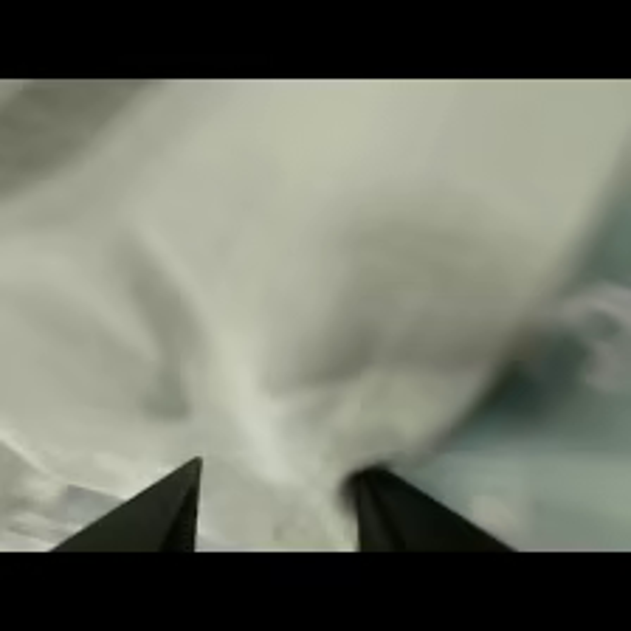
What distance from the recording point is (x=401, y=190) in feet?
0.428

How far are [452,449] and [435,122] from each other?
87 millimetres

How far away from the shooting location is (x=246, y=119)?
0.448ft

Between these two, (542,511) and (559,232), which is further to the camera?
(542,511)

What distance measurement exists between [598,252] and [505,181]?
21mm

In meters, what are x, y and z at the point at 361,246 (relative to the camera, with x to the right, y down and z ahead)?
(0.020, -0.023, 0.144)

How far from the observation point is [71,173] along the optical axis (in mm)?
172

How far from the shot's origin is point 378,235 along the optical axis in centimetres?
14.0

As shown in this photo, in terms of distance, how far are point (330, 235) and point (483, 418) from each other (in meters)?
0.059

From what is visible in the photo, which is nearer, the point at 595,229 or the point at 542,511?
the point at 595,229

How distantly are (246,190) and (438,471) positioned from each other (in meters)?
0.092

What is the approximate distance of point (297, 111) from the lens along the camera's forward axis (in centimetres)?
13.0

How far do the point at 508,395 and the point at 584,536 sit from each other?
0.047m

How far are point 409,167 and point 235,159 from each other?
0.040 m

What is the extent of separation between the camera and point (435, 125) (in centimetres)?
11.8

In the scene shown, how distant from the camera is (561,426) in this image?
0.148 m

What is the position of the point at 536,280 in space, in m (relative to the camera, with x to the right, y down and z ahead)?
(0.052, -0.014, 0.128)

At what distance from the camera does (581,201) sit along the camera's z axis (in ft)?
0.376

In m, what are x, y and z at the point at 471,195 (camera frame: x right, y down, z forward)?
(0.038, -0.030, 0.124)

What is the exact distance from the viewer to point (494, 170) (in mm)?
119
